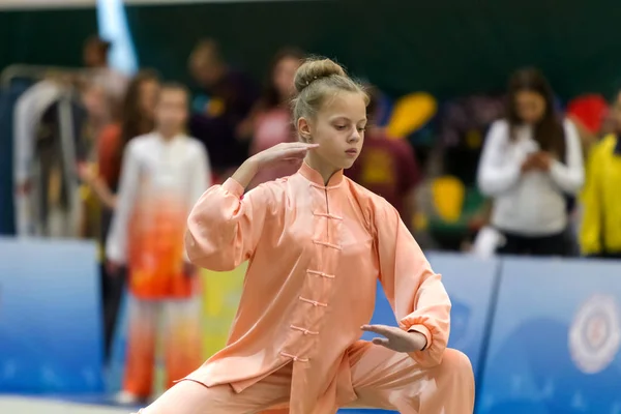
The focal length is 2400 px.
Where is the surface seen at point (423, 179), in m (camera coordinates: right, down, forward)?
(0.80, -0.19, 16.91)

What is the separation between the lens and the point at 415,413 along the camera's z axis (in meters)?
7.66

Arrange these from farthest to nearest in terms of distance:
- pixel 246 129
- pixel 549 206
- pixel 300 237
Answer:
pixel 246 129 > pixel 549 206 > pixel 300 237

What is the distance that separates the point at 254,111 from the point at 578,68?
2.18 metres

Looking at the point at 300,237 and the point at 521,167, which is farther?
the point at 521,167

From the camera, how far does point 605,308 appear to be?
1147 cm

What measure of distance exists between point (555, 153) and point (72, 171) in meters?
5.15

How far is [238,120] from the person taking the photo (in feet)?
53.1

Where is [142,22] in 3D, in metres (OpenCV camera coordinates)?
(-1.30, -1.43, 18.56)

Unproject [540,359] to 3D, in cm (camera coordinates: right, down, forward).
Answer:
(111, 74, 1158)

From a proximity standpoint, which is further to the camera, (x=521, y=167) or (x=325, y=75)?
(x=521, y=167)

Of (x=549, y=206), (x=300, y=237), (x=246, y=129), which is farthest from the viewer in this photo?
(x=246, y=129)

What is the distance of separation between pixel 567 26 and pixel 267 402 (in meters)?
8.17

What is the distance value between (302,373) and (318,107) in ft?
2.85

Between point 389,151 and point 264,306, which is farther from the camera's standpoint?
point 389,151

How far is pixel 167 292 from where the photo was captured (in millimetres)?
13711

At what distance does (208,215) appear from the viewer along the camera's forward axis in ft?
24.6

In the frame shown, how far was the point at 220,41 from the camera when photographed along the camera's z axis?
18.0 meters

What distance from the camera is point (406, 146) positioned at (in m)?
13.8

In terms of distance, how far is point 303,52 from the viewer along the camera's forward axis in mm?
16984

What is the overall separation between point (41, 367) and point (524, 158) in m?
3.38

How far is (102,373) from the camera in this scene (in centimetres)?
1434

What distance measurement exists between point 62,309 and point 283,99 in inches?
72.9
